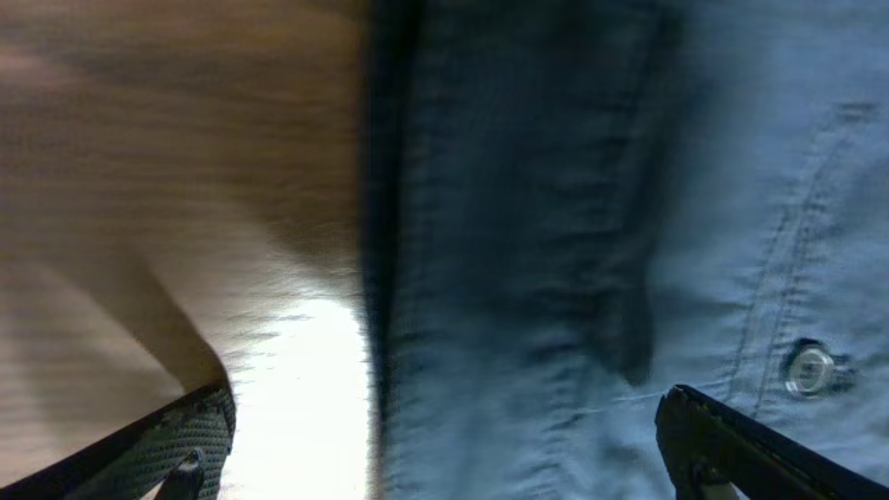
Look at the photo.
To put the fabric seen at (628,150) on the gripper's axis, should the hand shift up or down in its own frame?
up
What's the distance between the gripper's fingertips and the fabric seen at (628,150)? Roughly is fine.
7 centimetres
